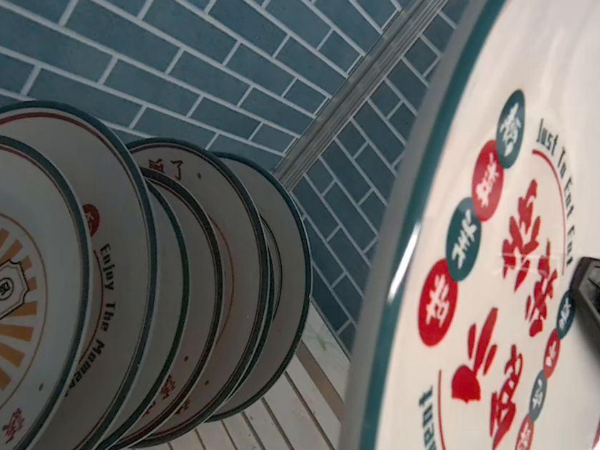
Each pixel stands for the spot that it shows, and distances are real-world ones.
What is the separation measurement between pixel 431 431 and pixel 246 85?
24.89 inches

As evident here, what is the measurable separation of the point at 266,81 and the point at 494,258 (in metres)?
0.619

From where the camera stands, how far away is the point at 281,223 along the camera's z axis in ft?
1.185

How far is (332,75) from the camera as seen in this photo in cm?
76.3

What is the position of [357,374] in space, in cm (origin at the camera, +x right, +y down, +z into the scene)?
(0.9, 2.2, 7.2)

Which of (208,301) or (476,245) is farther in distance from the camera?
(208,301)

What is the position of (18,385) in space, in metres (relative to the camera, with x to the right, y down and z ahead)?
(-0.135, 0.074, 0.245)

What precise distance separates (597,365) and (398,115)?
61.8cm

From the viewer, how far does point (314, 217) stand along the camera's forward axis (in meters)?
0.822

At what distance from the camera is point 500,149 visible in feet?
0.359

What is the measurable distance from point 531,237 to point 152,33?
51.6cm

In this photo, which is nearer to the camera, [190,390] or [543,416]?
[543,416]

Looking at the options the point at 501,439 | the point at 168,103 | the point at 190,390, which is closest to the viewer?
the point at 501,439

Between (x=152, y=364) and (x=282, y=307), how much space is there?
0.329ft

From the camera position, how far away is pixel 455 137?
3.20 inches

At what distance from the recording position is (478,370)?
0.374ft

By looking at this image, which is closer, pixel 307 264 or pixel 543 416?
pixel 543 416

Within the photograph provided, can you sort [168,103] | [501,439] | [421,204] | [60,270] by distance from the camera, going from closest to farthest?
[421,204]
[501,439]
[60,270]
[168,103]

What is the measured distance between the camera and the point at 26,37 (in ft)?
1.602

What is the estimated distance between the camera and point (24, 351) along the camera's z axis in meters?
0.250

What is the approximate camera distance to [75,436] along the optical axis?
0.784 ft

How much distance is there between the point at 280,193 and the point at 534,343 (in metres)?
0.251

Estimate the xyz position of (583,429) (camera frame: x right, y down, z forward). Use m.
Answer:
(0.109, 0.073, 0.168)
